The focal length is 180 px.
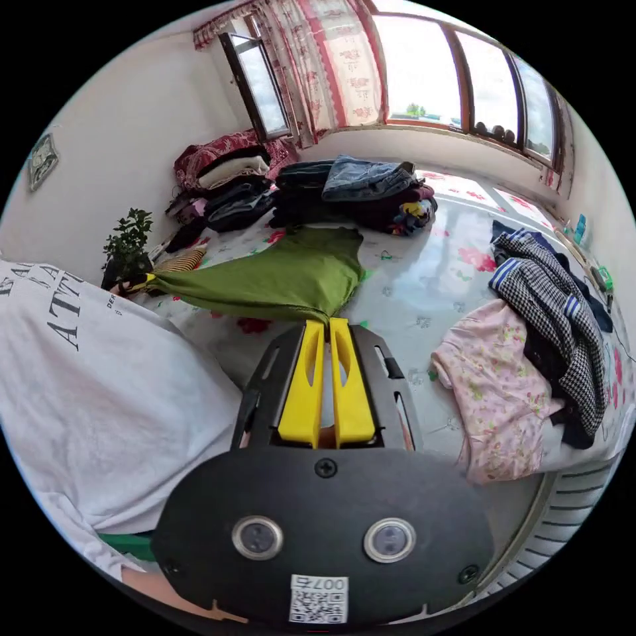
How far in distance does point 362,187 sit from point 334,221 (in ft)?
0.733

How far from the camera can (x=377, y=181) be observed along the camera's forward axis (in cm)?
49.7

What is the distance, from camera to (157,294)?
0.767 metres

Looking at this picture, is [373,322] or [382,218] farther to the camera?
[382,218]

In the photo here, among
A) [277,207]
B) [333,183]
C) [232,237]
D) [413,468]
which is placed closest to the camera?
[413,468]

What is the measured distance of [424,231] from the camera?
596mm

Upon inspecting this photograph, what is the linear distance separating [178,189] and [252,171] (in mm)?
1014

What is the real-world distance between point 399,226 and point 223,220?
906 millimetres

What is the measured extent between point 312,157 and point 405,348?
2132 mm

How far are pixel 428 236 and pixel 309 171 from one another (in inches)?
23.28

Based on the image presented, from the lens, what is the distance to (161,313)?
0.668 metres

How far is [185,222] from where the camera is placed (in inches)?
46.44

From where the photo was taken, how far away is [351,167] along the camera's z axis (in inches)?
22.74

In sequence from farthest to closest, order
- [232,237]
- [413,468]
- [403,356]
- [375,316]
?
[232,237] > [375,316] > [403,356] > [413,468]

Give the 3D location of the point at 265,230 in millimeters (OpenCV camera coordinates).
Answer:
(-261, -468, 841)

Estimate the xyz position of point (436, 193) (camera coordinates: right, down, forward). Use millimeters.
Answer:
(697, -763, 792)

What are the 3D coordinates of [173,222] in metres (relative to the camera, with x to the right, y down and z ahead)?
(-1.265, -0.895, 1.185)

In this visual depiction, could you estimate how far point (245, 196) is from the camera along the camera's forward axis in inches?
30.67

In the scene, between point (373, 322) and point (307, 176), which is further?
point (307, 176)

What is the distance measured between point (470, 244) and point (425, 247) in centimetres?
20.8

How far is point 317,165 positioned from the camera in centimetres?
66.8

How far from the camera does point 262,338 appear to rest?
47.1 cm
